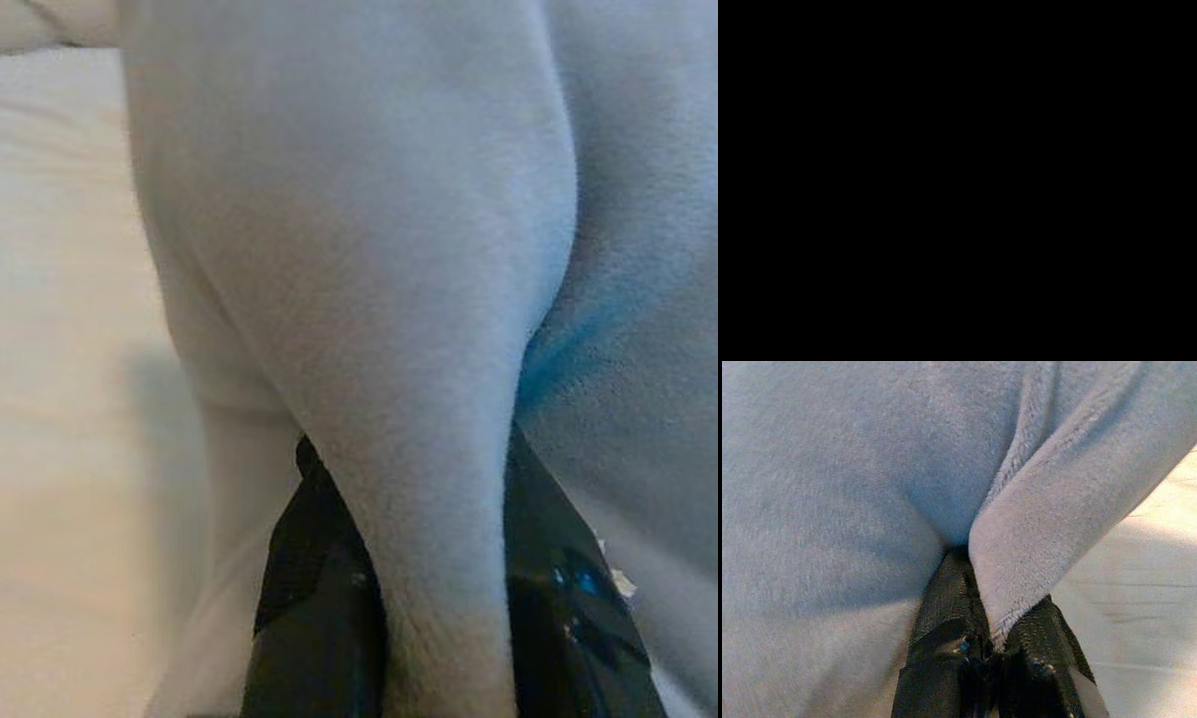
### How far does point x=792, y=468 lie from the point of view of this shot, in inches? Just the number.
2.7

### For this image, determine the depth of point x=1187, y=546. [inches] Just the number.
11.1

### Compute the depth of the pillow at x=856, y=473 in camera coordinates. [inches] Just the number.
2.8

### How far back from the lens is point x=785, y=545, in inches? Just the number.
2.8

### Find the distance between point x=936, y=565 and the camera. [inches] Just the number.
3.3

